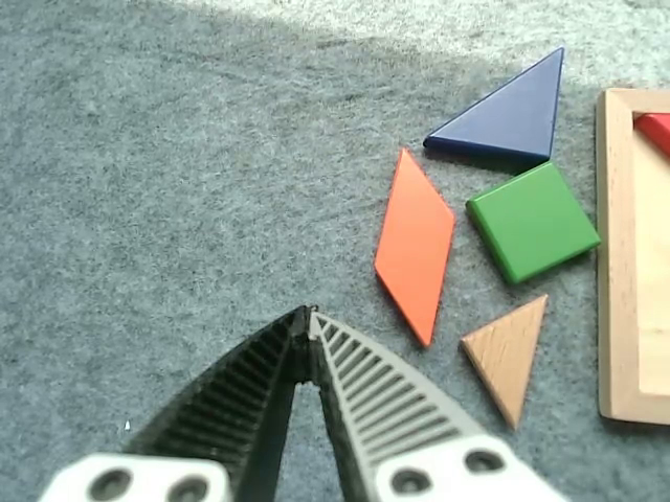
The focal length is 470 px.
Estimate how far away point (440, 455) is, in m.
0.08
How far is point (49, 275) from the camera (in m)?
0.19
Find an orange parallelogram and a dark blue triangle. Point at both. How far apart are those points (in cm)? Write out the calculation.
Orange parallelogram: at (415, 242), depth ~ 17.3 cm
Dark blue triangle: at (507, 111), depth ~ 18.1 cm
Difference across the image ~ 6.2 cm
Depth difference = 18.1 - 17.3 = 0.8 cm
Total distance = sqrt(difference across the image**2 + depth difference**2) = sqrt(6.2**2 + 0.8**2) = 6.3 cm
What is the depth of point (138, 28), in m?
0.21
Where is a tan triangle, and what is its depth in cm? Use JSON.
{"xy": [507, 354], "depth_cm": 16.4}
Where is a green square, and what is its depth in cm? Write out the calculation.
Pixel: (533, 223)
Opposite edges: (487, 246), (577, 201)
Size in pixels = sqrt((577 - 487)**2 + (246 - 201)**2) = 101 px
Physical size ~ 3.6 cm
Depth = focal length * physical size / size in pixels = 470 * 3.6 / 101 = 16.8 cm
